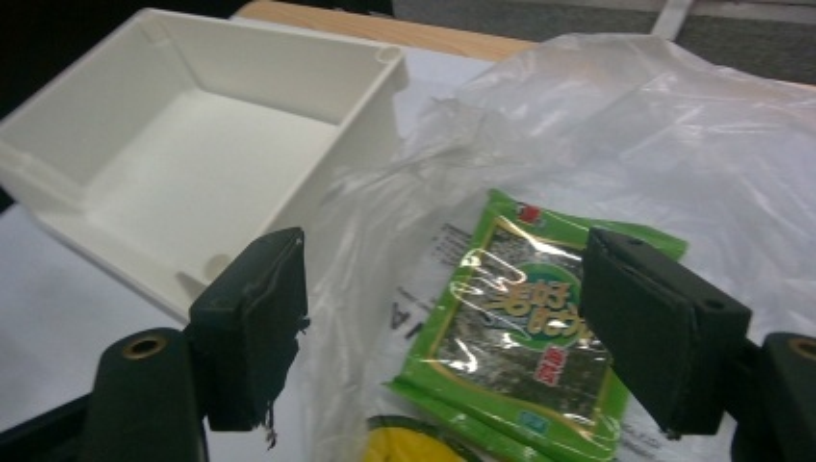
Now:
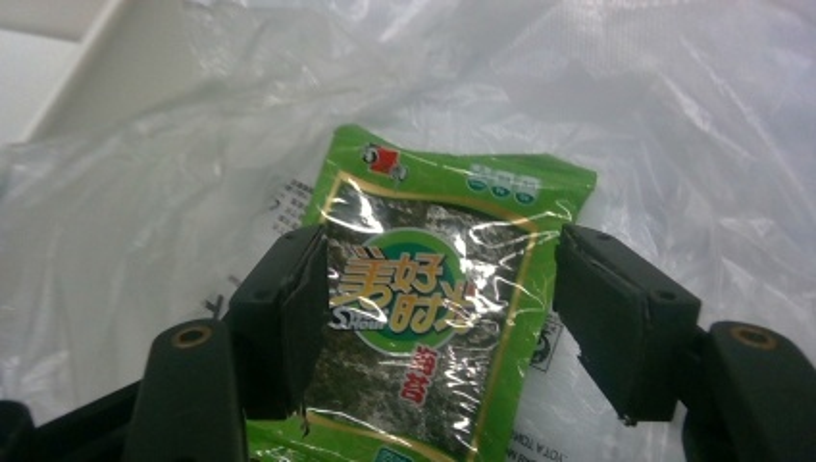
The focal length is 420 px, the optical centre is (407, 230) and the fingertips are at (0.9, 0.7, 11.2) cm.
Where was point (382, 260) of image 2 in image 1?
[523, 282]
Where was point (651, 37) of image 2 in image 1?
[734, 153]
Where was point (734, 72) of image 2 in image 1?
[794, 180]
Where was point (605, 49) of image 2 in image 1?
[702, 156]
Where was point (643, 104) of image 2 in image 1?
[727, 196]
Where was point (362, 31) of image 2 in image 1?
[518, 128]
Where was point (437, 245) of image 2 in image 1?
[566, 277]
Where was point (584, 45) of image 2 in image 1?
[687, 152]
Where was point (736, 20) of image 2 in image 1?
[795, 148]
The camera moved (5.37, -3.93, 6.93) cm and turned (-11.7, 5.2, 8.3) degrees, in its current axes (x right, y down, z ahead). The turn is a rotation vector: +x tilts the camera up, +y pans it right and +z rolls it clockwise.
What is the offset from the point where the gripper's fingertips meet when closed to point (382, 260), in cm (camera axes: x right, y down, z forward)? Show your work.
Match in image 1: (523, 282)
Lens distortion: small
Without the rotation = (523, 282) rotated by (11.7, -5.2, -8.3) degrees = (483, 182)
Parallax in x = 483 - 382 = 101 px
Pixels from centre = 483 - 407 = 76 px
Depth = (focal length * move right - pixels from centre * move ahead) / parallax = (420 * 5.37 - 76 * 6.93) / 101 = (2255.4 - 526.68) / 101 = 1728.72 / 101 = 17.1 cm
Right of the camera = (x - centre x) * depth / focal length = (382 - 407) * 17.1 / 420 = -1.0 cm
Down from the camera = (y - centre y) * depth / focal length = (260 - 230) * 17.1 / 420 = 1.2 cm
Offset = (right, down, depth) - fingertips = (-1.0, 1.2, 17.1) - (0.9, 0.7, 11.2) = (-1.9, 0.5, 5.9) cm
Between the fingers? no
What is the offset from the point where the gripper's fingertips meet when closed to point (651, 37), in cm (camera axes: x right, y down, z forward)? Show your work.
Match in image 1: (734, 153)
Lens distortion: small, but the point shifts too little to triangulate reliably
Estimated depth ≈ 13.7 cm
Right of the camera ≈ 8.1 cm
Down from the camera ≈ -6.4 cm
Offset = (right, down, depth) - fingertips = (8.1, -6.4, 13.7) - (0.9, 0.7, 11.2) = (7.2, -7.1, 2.5) cm
Between the fingers? no
